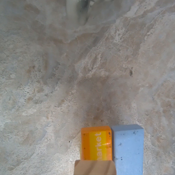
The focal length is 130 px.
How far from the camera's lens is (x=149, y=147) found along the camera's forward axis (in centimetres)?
18.5

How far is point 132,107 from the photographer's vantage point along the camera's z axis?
181mm

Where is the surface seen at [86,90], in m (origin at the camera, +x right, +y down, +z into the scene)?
(-0.001, 0.005, 0.176)

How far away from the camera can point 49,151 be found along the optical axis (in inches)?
6.92

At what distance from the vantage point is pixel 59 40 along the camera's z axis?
0.563 ft

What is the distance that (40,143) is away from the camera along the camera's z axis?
17.4 cm

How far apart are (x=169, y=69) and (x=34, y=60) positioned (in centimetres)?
17.6

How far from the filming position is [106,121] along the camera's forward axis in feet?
0.588

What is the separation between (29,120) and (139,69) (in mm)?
157

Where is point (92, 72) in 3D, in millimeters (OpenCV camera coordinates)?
(6, -16, 175)

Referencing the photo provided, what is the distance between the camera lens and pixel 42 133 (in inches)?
6.86

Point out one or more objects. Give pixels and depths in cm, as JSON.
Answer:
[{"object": "light blue brick", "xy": [128, 155], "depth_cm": 12.0}]

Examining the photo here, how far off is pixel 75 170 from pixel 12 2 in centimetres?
17.8

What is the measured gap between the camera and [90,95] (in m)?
0.176

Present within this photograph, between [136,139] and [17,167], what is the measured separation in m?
0.161
